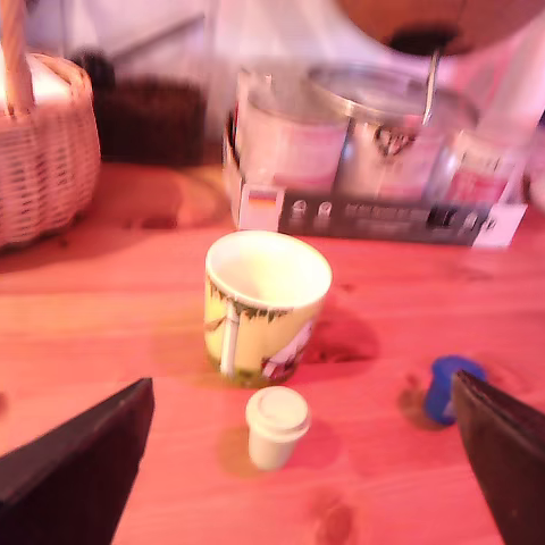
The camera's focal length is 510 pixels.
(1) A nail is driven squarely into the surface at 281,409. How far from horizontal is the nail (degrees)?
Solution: 90
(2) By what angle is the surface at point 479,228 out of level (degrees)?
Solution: 88
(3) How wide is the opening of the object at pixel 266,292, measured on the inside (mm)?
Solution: 76
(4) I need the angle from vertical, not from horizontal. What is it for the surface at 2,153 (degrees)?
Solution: 3
